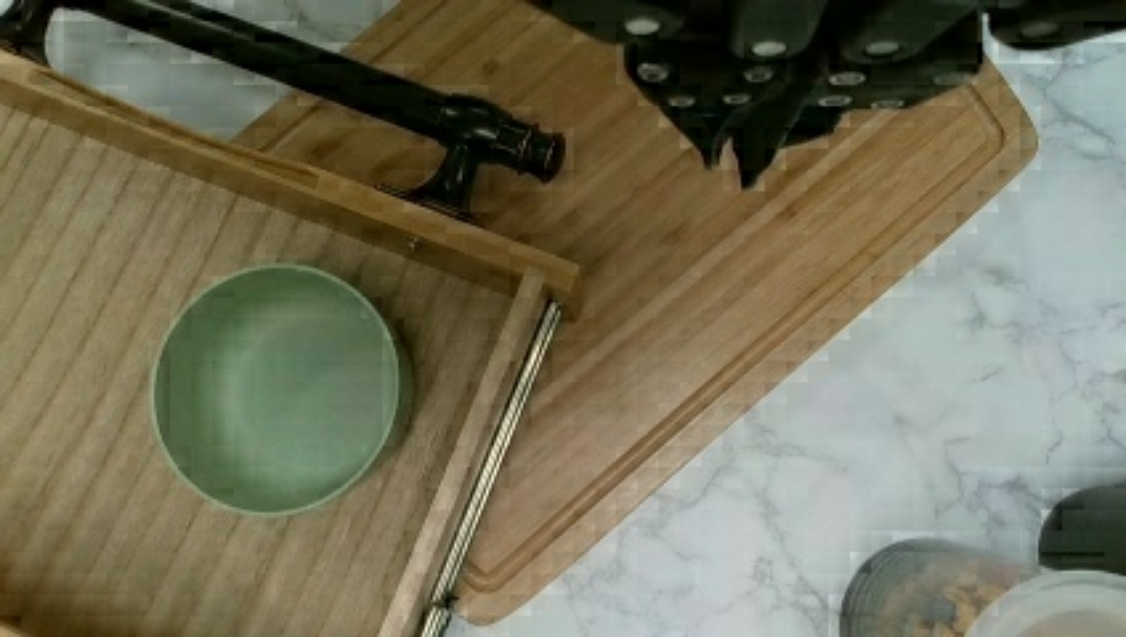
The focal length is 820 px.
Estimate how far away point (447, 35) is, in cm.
46.2
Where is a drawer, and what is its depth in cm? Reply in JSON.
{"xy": [80, 266], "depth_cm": 44.2}
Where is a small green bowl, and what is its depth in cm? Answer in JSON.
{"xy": [277, 386], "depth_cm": 42.8}
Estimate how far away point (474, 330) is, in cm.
42.7
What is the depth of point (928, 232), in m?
0.44
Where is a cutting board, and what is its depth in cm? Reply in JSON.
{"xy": [742, 306], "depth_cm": 43.6}
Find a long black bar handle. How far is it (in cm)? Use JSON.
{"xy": [330, 72], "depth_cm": 38.2}
